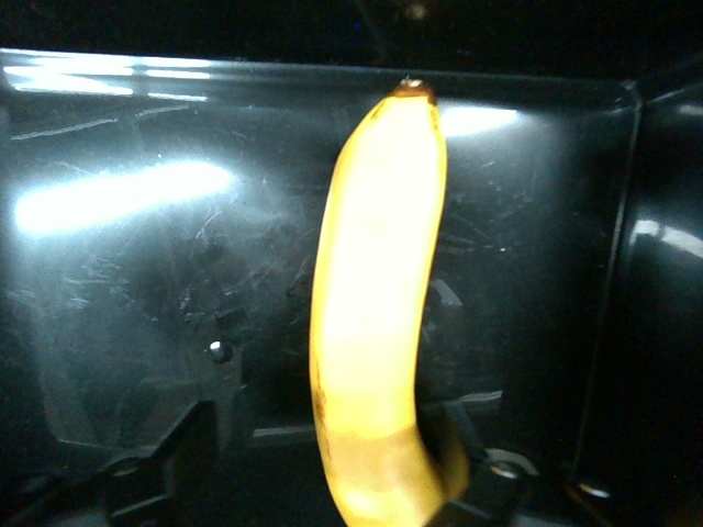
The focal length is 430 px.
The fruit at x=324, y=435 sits 4 centimeters from the gripper's fingertips.
